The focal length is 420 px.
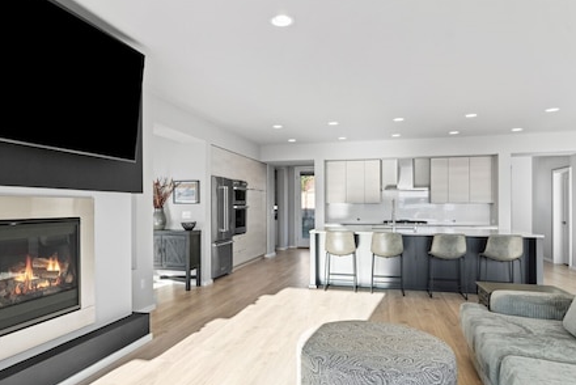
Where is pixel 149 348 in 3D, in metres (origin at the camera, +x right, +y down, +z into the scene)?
(-1.18, 1.34, 3.42)

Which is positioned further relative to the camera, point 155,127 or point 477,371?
point 155,127

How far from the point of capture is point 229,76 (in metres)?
4.46

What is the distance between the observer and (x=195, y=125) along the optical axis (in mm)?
6269

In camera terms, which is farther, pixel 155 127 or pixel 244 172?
pixel 244 172

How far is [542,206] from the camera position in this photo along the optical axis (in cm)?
955

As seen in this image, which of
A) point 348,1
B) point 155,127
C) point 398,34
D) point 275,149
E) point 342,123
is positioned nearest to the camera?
point 348,1

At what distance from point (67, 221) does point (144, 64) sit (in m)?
1.50

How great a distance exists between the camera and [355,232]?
6.16 meters

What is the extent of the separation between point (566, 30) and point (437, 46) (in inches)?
36.4

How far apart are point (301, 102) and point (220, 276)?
3.26m

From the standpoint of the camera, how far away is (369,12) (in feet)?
10.1

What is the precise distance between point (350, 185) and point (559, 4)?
603 centimetres

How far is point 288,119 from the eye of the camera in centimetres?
665

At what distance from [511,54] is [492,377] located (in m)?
2.93

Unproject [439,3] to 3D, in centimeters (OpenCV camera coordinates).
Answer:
(102, -127, 297)

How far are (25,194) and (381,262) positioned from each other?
491 cm

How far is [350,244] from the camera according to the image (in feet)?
19.3

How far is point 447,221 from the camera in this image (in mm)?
8697

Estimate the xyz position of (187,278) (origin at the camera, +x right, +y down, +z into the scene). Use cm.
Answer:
(-147, 126, 597)

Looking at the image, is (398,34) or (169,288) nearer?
(398,34)

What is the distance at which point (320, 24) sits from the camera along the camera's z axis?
3238mm

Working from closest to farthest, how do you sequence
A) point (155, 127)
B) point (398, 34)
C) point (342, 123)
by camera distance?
point (398, 34) → point (155, 127) → point (342, 123)
